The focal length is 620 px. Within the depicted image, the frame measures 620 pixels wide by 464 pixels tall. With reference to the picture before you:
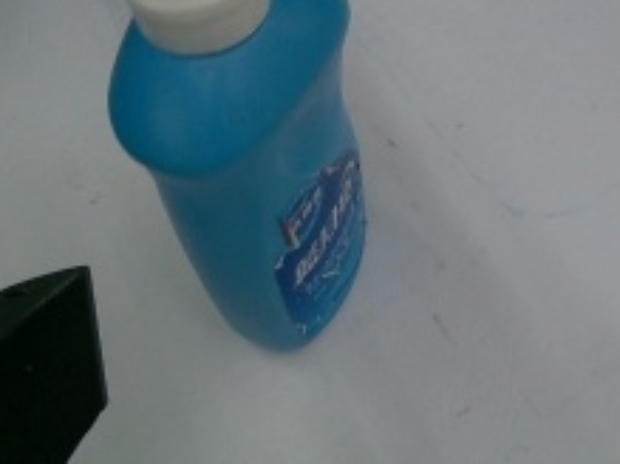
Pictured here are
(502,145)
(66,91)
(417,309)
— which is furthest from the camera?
(66,91)

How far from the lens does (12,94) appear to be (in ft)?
1.25

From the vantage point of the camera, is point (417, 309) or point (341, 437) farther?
point (417, 309)

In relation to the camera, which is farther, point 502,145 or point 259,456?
point 502,145

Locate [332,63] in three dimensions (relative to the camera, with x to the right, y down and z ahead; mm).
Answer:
(7, -48, 176)

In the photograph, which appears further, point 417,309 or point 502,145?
point 502,145

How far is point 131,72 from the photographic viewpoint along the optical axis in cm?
16.3

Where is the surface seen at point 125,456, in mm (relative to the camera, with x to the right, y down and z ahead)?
(-81, 100, 275)

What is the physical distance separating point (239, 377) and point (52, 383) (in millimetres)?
210

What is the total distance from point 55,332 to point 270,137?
0.09m

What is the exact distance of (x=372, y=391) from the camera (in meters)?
0.28

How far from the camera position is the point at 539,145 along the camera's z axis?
32.4cm

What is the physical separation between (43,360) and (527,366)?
9.38 inches

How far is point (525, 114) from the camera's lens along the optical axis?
33.5cm

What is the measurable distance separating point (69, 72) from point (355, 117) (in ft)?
0.59

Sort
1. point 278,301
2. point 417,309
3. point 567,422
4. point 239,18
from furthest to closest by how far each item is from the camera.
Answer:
point 417,309 → point 567,422 → point 278,301 → point 239,18

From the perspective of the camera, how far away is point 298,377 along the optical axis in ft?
0.93

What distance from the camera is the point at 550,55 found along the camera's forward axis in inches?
13.86

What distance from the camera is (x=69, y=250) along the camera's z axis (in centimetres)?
32.7

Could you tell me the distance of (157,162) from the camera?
0.541 feet

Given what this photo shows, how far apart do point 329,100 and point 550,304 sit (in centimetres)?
16.2

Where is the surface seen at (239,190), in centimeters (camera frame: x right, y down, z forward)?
(-2.0, -1.1, 17.5)

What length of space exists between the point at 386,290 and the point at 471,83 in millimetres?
135
